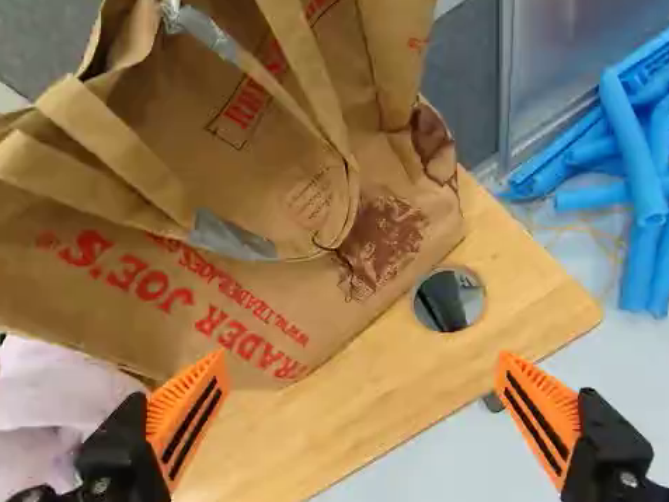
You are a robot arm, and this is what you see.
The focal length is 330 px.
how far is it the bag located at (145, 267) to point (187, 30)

~15.6 centimetres

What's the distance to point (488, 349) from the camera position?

~30.6 centimetres

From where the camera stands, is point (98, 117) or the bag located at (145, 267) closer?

Point (98, 117)

